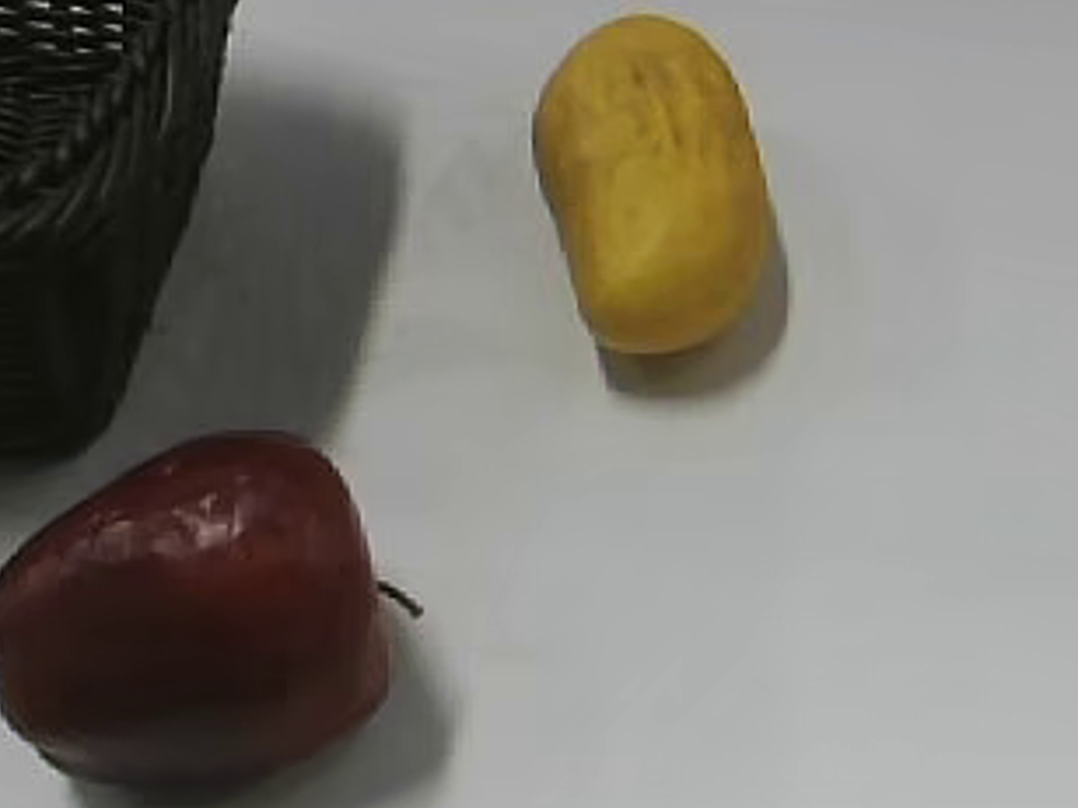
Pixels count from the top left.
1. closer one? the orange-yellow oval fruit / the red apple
The red apple
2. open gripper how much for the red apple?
3.2 in
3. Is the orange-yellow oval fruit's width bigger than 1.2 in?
Yes
